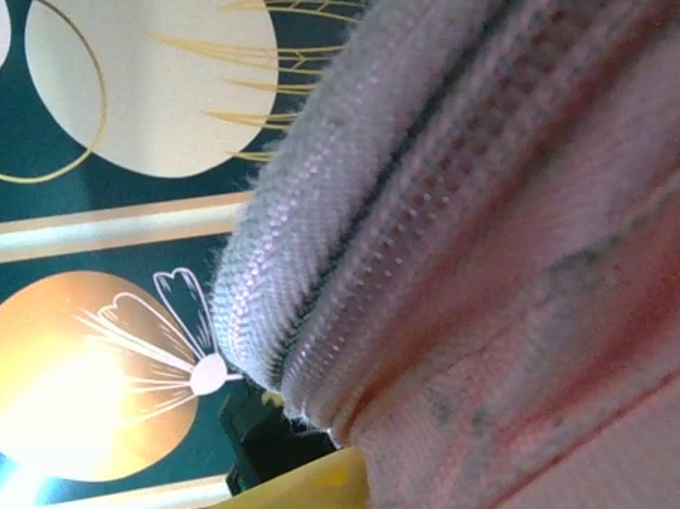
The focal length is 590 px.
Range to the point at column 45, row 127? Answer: It's about 24.8 inches away.
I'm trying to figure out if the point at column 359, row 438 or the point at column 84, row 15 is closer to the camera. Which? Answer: Looks like the point at column 359, row 438.
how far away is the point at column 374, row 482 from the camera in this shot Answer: Somewhere near 2.9 inches.
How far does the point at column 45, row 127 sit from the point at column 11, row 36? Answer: Straight line: 3.6 inches.
